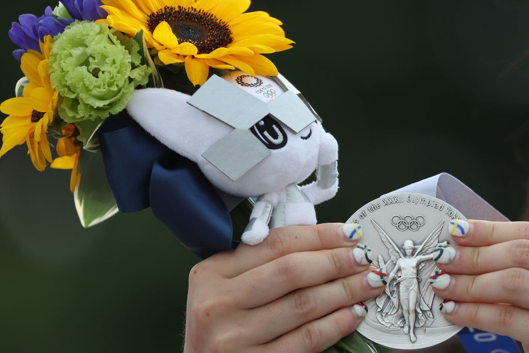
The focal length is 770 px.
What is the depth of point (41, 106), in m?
0.430
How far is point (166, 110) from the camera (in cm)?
42.5
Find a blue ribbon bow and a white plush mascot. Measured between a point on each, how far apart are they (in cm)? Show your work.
Blue ribbon bow: at (164, 187), depth ≈ 42.3 cm
White plush mascot: at (249, 144), depth ≈ 42.1 cm
Difference across the image ≈ 5.2 cm
Depth difference = 42.3 - 42.1 = 0.2 cm
Distance = √(difference across the image² + depth difference²) = √(5.2² + 0.2²) = 5.2 cm
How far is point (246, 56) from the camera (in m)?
0.438
